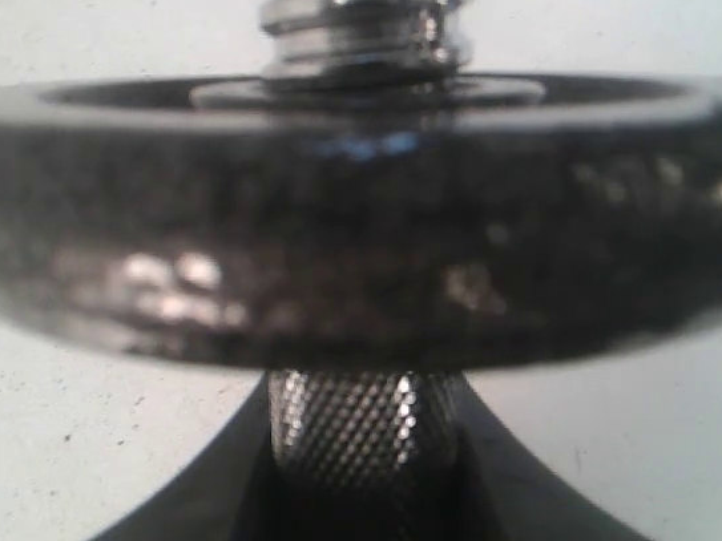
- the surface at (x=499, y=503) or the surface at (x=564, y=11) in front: the surface at (x=499, y=503)
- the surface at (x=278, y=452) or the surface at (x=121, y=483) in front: the surface at (x=278, y=452)
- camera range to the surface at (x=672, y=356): 18.4 cm
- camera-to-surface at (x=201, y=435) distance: 19.1 cm
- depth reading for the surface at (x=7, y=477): 19.2 cm
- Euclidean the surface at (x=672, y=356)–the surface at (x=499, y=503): 13.5 cm
